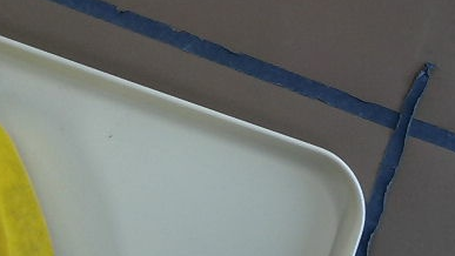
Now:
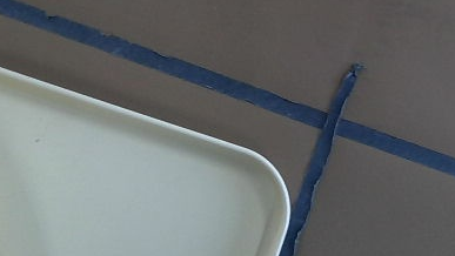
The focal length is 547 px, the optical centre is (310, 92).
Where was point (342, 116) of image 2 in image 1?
[415, 116]
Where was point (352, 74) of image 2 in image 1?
[424, 73]
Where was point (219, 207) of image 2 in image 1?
[291, 207]
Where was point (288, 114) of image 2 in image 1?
[360, 113]
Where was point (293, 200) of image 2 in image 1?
[366, 201]
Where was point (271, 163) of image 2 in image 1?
[345, 164]
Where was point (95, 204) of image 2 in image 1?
[168, 202]
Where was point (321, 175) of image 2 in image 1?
[394, 176]
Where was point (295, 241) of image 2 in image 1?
[368, 243]
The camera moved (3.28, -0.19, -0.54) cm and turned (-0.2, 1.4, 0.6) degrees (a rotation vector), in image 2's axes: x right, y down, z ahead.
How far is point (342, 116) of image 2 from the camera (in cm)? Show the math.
In image 1: (415, 116)
Lens distortion: small
Corrected for the turn = (415, 116) rotated by (0.2, -1.4, -0.6) degrees = (401, 113)
Disparity in x = 401 - 342 = 59 px
Pixels from centre = 401 - 310 = 91 px
Depth = (focal length × move right - pixels from centre × move ahead) / disparity = (547 × 3.28 - 91 × (-0.54)) / 59 = (1794.16 - (-49.14)) / 59 = 1843.3 / 59 = 31.2 cm
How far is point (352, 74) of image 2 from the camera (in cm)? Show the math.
In image 1: (424, 73)
Lens distortion: small
Corrected for the turn = (424, 73) rotated by (0.2, -1.4, -0.6) degrees = (410, 70)
Disparity in x = 410 - 352 = 58 px
Pixels from centre = 410 - 310 = 100 px
Depth = (focal length × move right - pixels from centre × move ahead) / disparity = (547 × 3.28 - 100 × (-0.54)) / 58 = (1794.16 - (-54)) / 58 = 1848.16 / 58 = 31.9 cm
